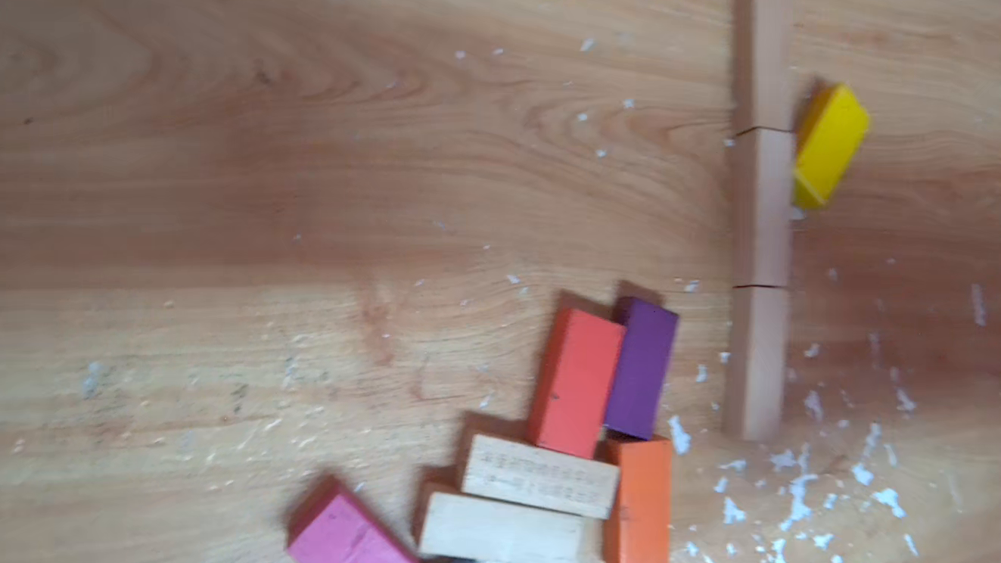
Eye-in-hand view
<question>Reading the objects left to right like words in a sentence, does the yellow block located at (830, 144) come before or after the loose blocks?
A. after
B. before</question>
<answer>A.</answer>
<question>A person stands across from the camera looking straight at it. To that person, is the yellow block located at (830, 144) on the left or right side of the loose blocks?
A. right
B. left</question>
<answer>B.</answer>
